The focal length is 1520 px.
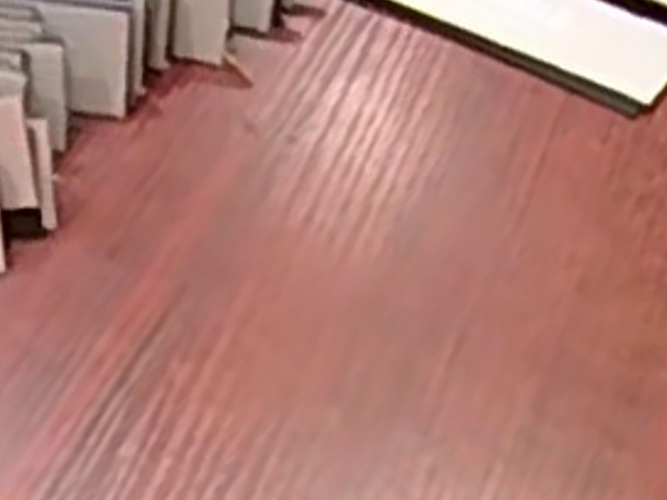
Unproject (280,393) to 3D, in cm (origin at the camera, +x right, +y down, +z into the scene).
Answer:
(-1.4, 3.7, 39.4)

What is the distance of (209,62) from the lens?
0.476 metres

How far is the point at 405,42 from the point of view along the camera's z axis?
47.7cm

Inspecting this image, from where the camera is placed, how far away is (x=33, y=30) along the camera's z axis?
0.458 m

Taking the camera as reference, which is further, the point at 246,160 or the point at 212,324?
the point at 246,160

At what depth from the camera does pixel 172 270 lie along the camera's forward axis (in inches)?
16.81

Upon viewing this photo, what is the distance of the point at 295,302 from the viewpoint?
41.4cm

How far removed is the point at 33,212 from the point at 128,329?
0.158 feet

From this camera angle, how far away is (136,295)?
16.57 inches

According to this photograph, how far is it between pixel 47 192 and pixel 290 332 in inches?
3.35

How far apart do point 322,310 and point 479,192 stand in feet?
0.194

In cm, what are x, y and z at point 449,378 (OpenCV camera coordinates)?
(3.0, 3.3, 38.7)

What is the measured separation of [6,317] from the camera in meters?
0.426

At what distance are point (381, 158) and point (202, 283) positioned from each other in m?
0.068

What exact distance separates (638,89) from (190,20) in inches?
5.51

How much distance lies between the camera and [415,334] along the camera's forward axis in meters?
0.400

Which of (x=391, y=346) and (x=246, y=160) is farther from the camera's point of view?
(x=246, y=160)

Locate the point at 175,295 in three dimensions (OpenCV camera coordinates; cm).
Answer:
(-4.4, 1.3, 41.9)

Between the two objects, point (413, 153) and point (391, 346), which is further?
point (413, 153)

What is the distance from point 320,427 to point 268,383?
0.070ft

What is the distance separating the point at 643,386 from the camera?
0.381 m
